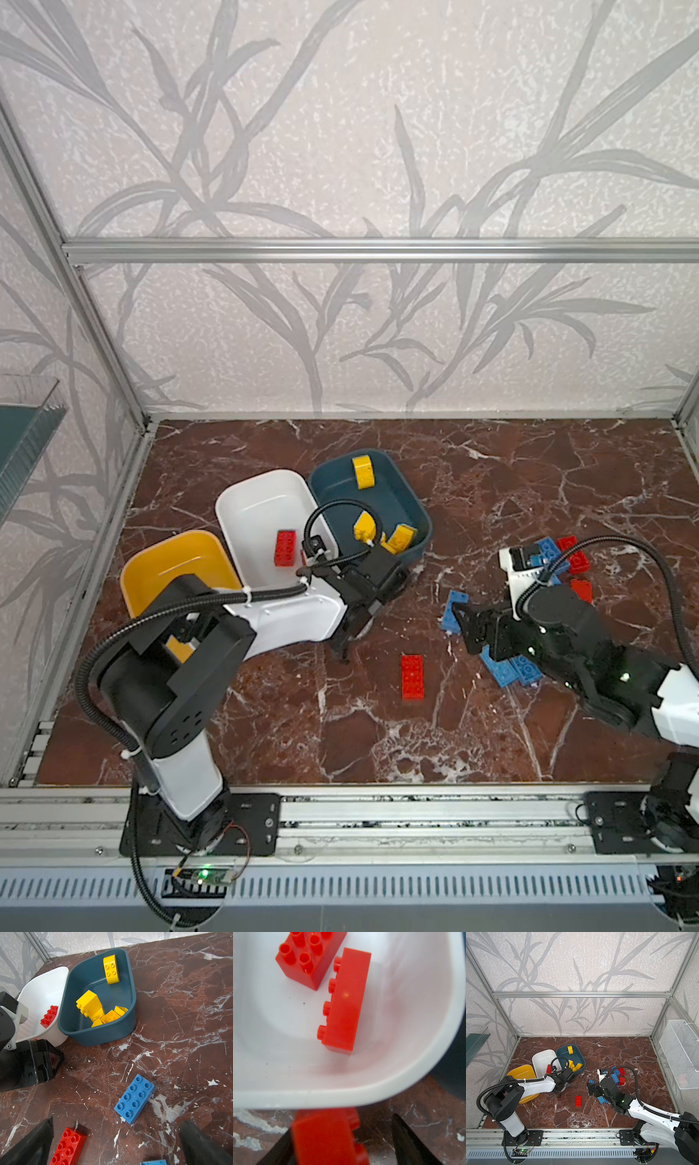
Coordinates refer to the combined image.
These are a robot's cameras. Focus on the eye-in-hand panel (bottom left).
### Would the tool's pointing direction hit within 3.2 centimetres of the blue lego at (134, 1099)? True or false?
false

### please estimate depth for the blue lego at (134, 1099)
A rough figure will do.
21 centimetres or so.

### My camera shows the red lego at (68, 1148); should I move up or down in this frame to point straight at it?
It's down.

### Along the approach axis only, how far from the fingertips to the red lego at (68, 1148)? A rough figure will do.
6 centimetres in the pointing direction.

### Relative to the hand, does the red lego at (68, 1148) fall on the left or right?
Left, no doubt.

